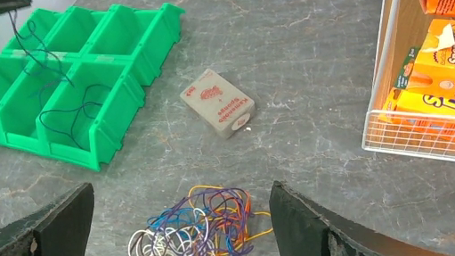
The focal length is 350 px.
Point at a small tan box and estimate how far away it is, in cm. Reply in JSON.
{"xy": [225, 108], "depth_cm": 51.6}
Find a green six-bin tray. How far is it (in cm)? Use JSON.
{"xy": [117, 72], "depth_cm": 59.6}
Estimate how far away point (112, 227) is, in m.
0.507
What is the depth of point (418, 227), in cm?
37.5
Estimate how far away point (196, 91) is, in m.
0.554
